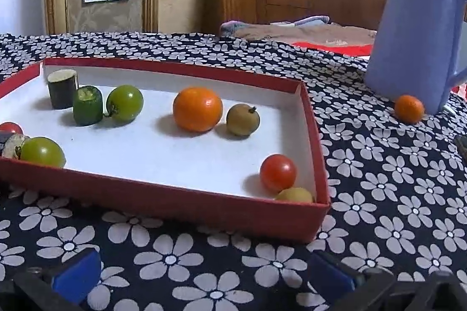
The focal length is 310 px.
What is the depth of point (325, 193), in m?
0.175
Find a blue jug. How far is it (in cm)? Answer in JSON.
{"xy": [415, 52], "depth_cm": 36.5}
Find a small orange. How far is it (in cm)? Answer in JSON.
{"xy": [197, 107], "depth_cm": 25.7}
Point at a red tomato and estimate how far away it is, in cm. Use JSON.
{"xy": [277, 169], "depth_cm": 20.9}
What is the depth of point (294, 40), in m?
1.022
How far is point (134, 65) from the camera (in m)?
0.330
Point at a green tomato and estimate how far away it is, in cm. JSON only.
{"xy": [123, 103], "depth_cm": 26.6}
